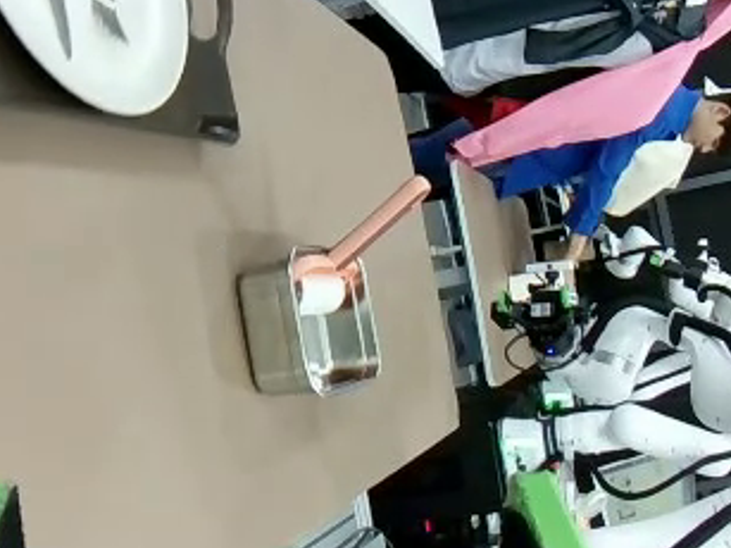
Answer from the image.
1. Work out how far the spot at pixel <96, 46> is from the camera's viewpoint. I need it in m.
Around 0.547 m.
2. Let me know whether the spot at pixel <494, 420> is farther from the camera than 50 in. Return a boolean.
true
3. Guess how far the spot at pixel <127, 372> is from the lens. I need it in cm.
That's 54.4 cm.
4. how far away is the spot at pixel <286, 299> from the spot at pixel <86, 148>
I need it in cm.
The distance is about 21.1 cm.
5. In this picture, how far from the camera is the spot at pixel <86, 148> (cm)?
Roughly 54.5 cm from the viewpoint.
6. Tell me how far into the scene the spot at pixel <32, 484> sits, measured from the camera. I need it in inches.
I'd estimate 17.3 in.
